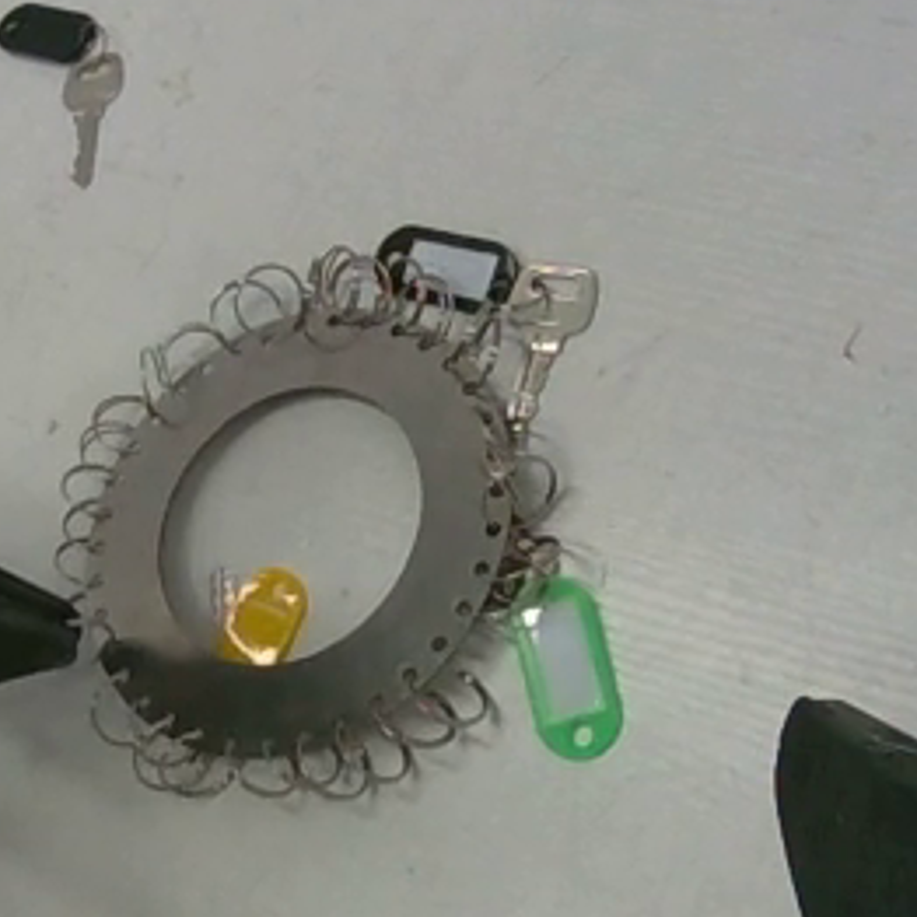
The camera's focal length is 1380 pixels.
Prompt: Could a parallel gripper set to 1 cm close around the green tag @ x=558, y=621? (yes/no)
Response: No

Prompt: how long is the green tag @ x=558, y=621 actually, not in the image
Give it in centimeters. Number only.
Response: 4.7

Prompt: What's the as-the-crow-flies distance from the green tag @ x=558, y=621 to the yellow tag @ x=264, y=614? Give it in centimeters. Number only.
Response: 8.9

